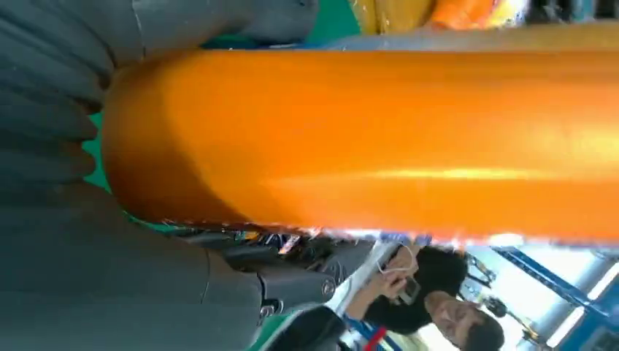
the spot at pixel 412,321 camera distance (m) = 1.31
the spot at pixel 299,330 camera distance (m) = 0.93
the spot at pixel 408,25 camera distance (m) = 0.42
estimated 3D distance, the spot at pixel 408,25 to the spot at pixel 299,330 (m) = 0.84
